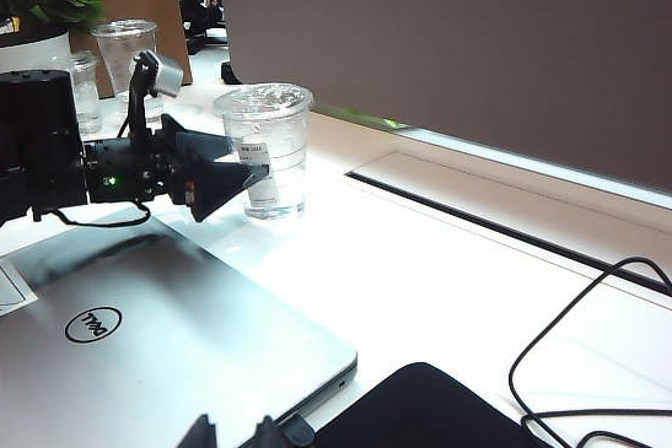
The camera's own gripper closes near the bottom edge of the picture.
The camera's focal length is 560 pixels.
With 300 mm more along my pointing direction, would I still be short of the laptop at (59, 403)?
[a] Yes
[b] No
[b]
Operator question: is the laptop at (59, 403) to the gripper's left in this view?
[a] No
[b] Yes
[b]
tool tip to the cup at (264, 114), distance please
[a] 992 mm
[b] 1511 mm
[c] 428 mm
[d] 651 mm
[c]
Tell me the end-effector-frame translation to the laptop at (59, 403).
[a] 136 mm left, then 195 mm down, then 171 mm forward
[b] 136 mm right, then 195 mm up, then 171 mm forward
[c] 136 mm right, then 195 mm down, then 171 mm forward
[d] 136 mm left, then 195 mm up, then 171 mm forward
[a]
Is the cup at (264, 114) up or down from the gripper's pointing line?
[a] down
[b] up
[a]
